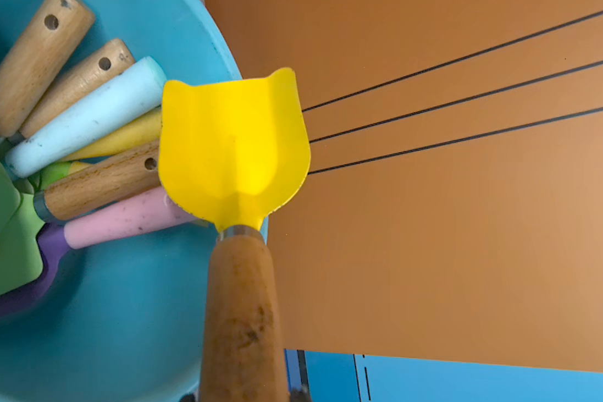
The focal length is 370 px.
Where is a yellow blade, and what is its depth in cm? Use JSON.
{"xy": [235, 149], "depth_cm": 14.0}
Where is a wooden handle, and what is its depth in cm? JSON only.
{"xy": [56, 30], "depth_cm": 18.4}
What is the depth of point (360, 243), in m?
0.421
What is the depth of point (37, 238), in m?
0.223
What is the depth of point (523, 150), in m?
0.334
